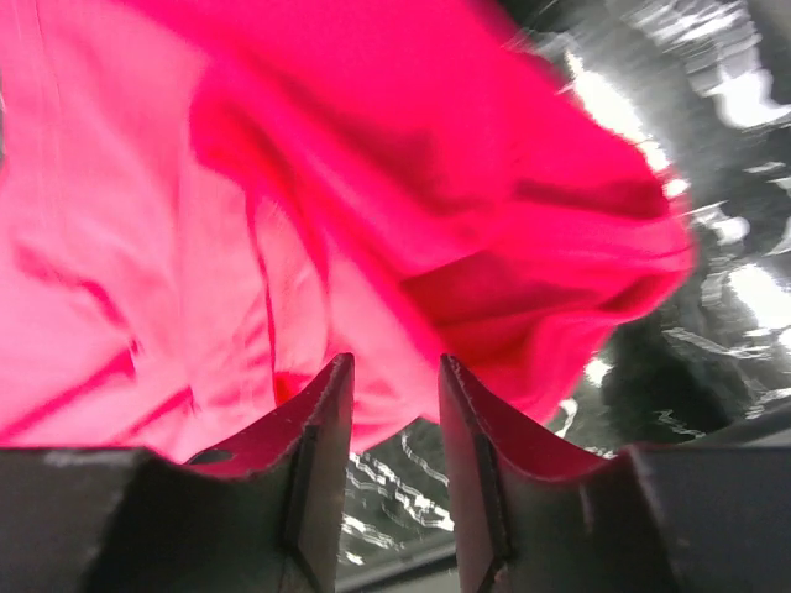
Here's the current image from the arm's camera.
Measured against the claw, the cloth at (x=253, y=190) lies left.
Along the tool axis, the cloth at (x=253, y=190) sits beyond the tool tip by 0.06 m.
